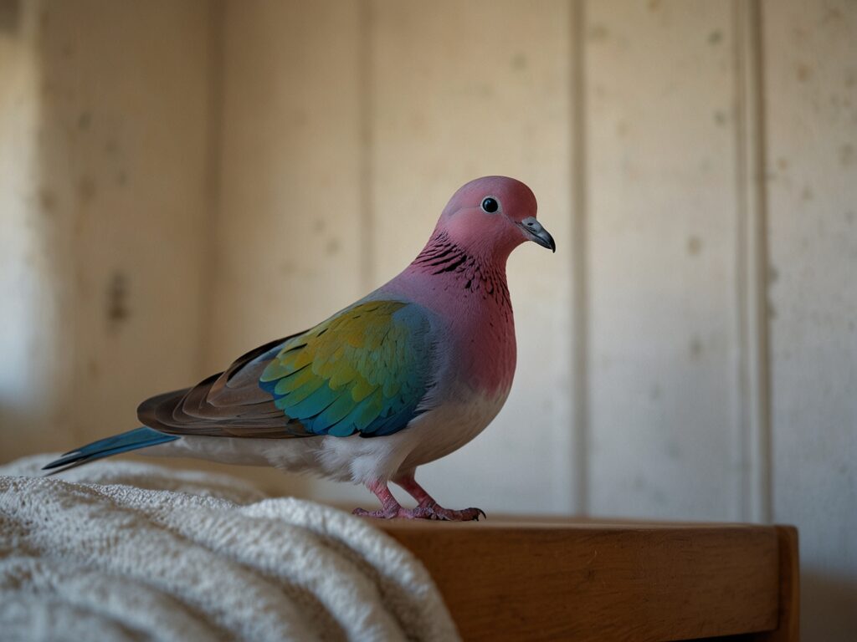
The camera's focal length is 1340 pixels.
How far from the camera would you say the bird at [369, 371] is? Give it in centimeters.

approximately 64.3 cm

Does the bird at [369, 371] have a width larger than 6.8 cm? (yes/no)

yes

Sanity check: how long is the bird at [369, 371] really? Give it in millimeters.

approximately 270 mm

